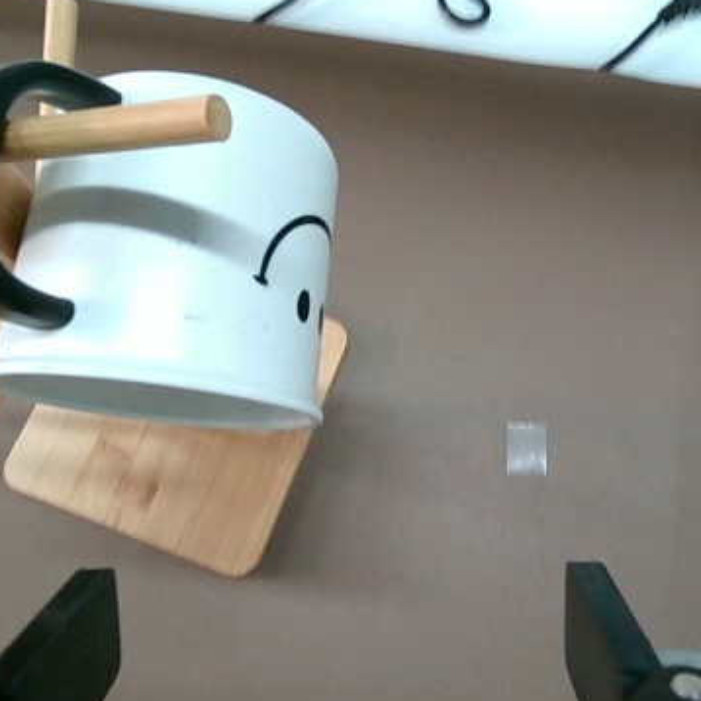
What vertical offset, in the gripper frame, lies between the white cup and the gripper's approach axis?
a. 7.1 centimetres down b. 7.1 centimetres up
b
How far must the arm move sideways so the gripper is aligned with the white cup?
a. 4.1 centimetres right b. 4.1 centimetres left
b
Find the left/right offset of the wooden block @ 198,494 relative to the tips of the gripper.
a. 10.2 centimetres left b. 10.2 centimetres right
a
